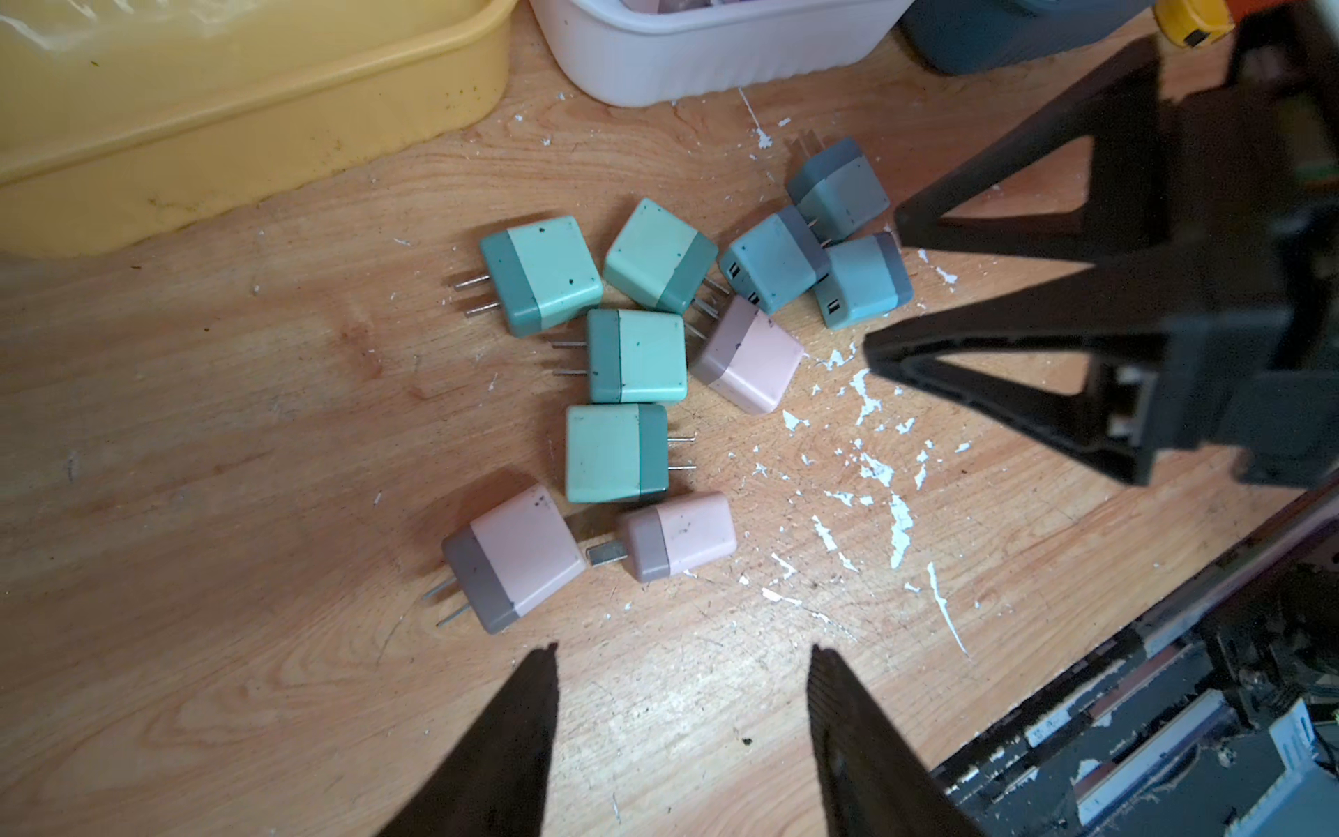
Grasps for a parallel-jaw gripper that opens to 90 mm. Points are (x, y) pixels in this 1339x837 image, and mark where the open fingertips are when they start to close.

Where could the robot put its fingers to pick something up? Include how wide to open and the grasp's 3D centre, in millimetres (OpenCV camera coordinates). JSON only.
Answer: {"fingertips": [[565, 360], [684, 415]], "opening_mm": 64, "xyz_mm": [-25, -8, 232]}

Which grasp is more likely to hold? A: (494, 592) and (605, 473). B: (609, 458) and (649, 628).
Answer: B

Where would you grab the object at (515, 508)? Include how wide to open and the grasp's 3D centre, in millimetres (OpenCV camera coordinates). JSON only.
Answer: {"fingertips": [[610, 456], [639, 630]], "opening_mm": 75, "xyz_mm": [-24, 59, 217]}

